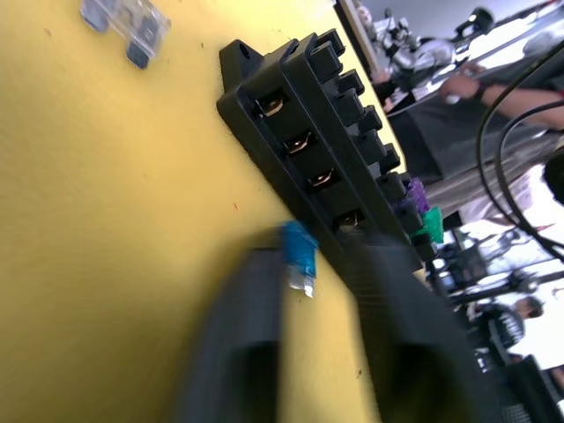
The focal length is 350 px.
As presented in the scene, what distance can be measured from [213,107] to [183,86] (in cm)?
1.3

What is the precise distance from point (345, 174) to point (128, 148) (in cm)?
7.1

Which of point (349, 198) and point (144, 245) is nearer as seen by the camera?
point (144, 245)

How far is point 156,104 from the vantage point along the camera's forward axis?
0.087 meters

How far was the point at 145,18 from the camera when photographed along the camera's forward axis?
3.31 inches

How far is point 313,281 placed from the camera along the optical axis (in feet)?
0.359

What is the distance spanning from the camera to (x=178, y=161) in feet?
0.283

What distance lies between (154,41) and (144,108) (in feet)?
0.058

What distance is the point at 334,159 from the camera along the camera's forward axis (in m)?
0.117

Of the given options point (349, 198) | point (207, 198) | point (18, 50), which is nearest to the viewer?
point (18, 50)

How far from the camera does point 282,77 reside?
4.10 inches

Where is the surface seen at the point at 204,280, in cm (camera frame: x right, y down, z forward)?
(-1.7, 1.6, 7.7)

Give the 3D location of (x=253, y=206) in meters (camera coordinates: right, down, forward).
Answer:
(-0.009, 0.000, 0.108)

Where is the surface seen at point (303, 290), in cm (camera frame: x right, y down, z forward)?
(0.7, 2.5, 10.7)

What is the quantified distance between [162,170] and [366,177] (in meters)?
0.070

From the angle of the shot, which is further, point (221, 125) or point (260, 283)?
point (221, 125)

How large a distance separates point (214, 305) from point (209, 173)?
0.126ft

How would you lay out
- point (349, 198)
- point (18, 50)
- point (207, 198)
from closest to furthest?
1. point (18, 50)
2. point (207, 198)
3. point (349, 198)

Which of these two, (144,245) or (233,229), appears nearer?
(144,245)

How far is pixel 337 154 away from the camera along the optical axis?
118mm

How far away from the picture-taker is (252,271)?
0.078m

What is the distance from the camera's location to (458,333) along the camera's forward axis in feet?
0.206
